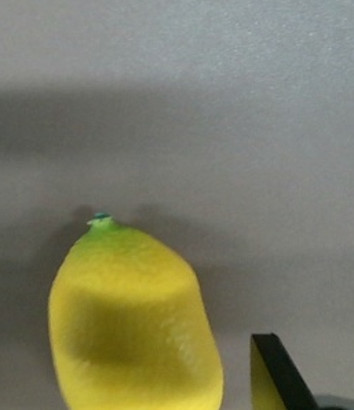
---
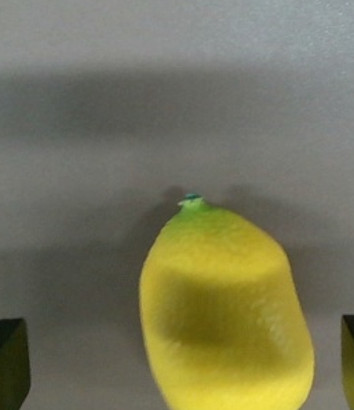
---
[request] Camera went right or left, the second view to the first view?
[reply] right
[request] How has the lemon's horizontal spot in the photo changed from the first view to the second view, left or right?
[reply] right
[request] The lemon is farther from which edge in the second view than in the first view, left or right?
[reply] left
